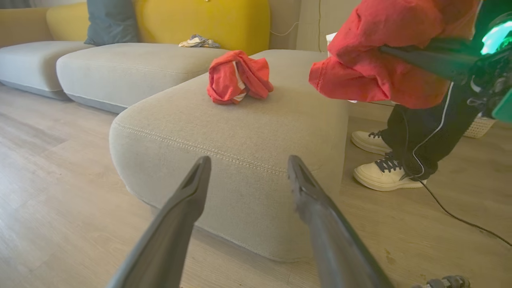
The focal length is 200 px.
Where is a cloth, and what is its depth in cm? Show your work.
Location: (239, 72)
Edges: (233, 51), (241, 99)
Apparent span = √((241 - 233)² + (99 - 51)²) = 49 px
Actual span ≈ 10.7 cm
Distance from the camera = focal length · actual span / apparent span = 200 · 10.7 / 49 = 43.7 cm
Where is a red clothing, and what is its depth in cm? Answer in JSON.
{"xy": [361, 75], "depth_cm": 21.6}
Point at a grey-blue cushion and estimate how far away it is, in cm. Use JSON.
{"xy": [113, 27], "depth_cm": 138.4}
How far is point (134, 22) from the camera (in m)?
1.418
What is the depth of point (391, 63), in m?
0.195
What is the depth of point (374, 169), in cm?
75.9
